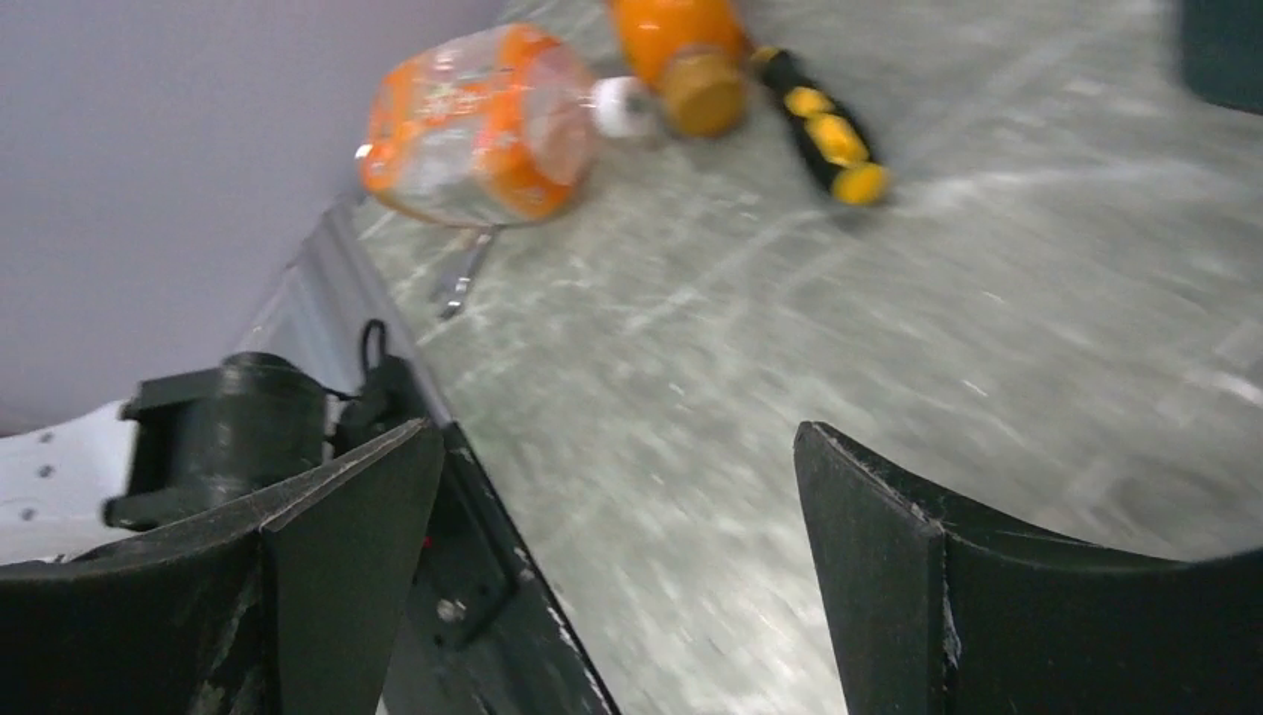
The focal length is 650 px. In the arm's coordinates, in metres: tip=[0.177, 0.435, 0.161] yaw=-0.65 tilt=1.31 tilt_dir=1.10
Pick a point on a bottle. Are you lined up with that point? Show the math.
Bottle: at (493, 110)
Going straight down, the gripper lands at: (833, 512)
Offset right in the picture ≈ -0.137 m
Offset up in the picture ≈ 0.218 m
Picture right, in the arm's axes = (cos(yaw), sin(yaw)) = (cos(-0.65), sin(-0.65)) = (0.796, -0.605)
Picture up, in the arm's axes = (-sin(yaw), cos(yaw)) = (0.605, 0.796)
Move = offset right × picture right + offset up × picture up = -0.137 × (0.796, -0.605) + 0.218 × (0.605, 0.796) = (0.023, 0.256) m
New position = tip + move = (0.177, 0.435) + (0.023, 0.256) = (0.200, 0.691) m
Distance to move = √(0.023² + 0.256²) = 0.257 m
Lined up (within 0.02 m)? 0.257 ≥ 0.02, so no
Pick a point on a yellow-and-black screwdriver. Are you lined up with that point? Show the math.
Yellow-and-black screwdriver: at (830, 134)
Going straight down, the gripper lands at: (833, 512)
Offset right in the picture ≈ 0.029 m
Offset up in the picture ≈ 0.152 m
Picture right, in the arm's axes = (cos(yaw), sin(yaw)) = (cos(-0.65), sin(-0.65)) = (0.796, -0.605)
Picture up, in the arm's axes = (-sin(yaw), cos(yaw)) = (0.605, 0.796)
Move = offset right × picture right + offset up × picture up = 0.029 × (0.796, -0.605) + 0.152 × (0.605, 0.796) = (0.115, 0.103) m
New position = tip + move = (0.177, 0.435) + (0.115, 0.103) = (0.292, 0.538) m
Distance to move = √(0.115² + 0.103²) = 0.154 m
Lined up (within 0.02 m)? 0.154 ≥ 0.02, so no
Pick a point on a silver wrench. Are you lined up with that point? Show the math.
Silver wrench: at (453, 286)
Going straight down, the gripper lands at: (833, 512)
Offset right in the picture ≈ -0.237 m
Offset up in the picture ≈ 0.168 m
Picture right, in the arm's axes = (cos(yaw), sin(yaw)) = (cos(-0.65), sin(-0.65)) = (0.796, -0.605)
Picture up, in the arm's axes = (-sin(yaw), cos(yaw)) = (0.605, 0.796)
Move = offset right × picture right + offset up × picture up = -0.237 × (0.796, -0.605) + 0.168 × (0.605, 0.796) = (-0.087, 0.277) m
New position = tip + move = (0.177, 0.435) + (-0.087, 0.277) = (0.090, 0.712) m
Distance to move = √((-0.087)² + 0.277²) = 0.290 m
Lined up (within 0.02 m)? 0.290 ≥ 0.02, so no
